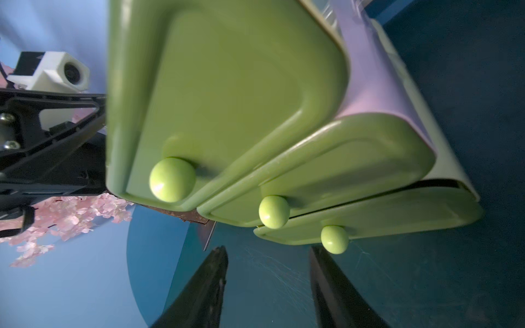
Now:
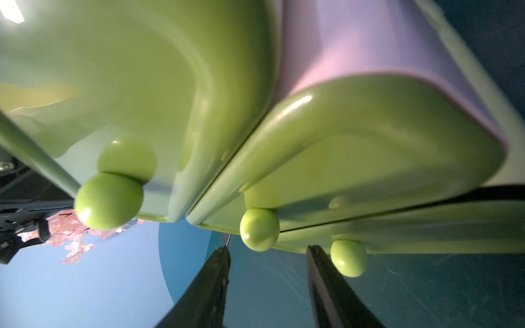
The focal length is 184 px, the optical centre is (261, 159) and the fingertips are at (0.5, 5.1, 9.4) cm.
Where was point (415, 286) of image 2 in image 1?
[380, 260]
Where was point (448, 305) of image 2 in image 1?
[401, 271]
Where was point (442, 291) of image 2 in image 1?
[398, 261]
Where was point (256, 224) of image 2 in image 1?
[275, 207]
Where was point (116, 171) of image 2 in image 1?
[183, 156]
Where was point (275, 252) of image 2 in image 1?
[261, 248]
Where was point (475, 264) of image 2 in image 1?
[418, 240]
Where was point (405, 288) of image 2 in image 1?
[373, 263]
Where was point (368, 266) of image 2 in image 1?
[347, 250]
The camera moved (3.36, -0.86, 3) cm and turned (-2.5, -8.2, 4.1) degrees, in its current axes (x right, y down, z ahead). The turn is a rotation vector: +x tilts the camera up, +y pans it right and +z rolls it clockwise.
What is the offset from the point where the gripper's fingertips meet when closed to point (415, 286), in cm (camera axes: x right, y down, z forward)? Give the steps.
Same point in image 1: (380, 260)
Lens distortion: small
With the camera's turn undone = (380, 260) rotated by (2.5, 8.2, -4.1) degrees = (426, 250)
Shift in y = 250 - 286 = -36 px
Pixels from centre = 250 - 159 = 91 px
Depth = (focal length · move down - pixels from centre · move ahead) / shift = (184 · (-0.86) - 91 · 3) / (-36) = (-158.24 - 273) / (-36) = -431.24 / (-36) = 12.0 cm
Right of the camera ≈ 10.1 cm
Down from the camera ≈ 7.8 cm
Offset = (right, down, depth) - fingertips = (10.1, 7.8, 12.0) - (0.5, 5.1, 9.4) = (9.6, 2.7, 2.6) cm
Between the fingers? no
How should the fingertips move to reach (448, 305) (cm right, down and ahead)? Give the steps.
Same point in image 1: (401, 271)
Lens distortion: small
With the camera's turn undone = (401, 271) rotated by (2.5, 8.2, -4.1) degrees = (452, 262)
Shift in y = 262 - 305 = -43 px
Pixels from centre = 262 - 159 = 103 px
Depth = (focal length · move down - pixels from centre · move ahead) / shift = (184 · (-0.86) - 103 · 3) / (-43) = (-158.24 - 309) / (-43) = -467.24 / (-43) = 10.9 cm
Right of the camera ≈ 11.1 cm
Down from the camera ≈ 8.1 cm
Offset = (right, down, depth) - fingertips = (11.1, 8.1, 10.9) - (0.5, 5.1, 9.4) = (10.6, 3.0, 1.5) cm
Between the fingers? no
